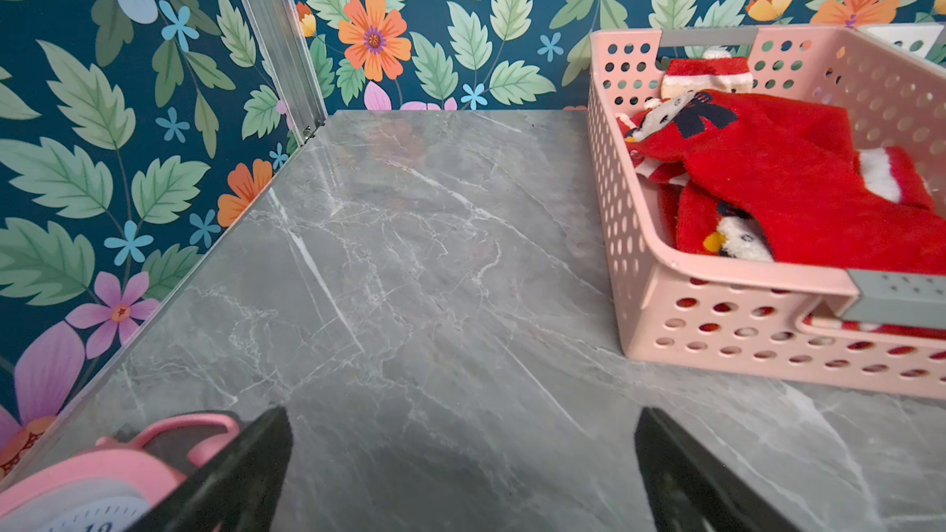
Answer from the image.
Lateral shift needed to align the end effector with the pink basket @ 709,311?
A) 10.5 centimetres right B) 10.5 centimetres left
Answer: A
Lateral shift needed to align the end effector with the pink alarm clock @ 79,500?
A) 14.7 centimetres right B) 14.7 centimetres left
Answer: B
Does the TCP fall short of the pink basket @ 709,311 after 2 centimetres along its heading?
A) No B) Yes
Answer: B
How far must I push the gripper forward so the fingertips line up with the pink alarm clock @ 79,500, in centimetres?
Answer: 1.3 centimetres
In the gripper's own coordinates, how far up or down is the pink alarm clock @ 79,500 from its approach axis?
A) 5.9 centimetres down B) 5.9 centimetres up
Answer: A
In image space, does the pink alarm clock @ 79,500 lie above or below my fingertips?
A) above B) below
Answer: B
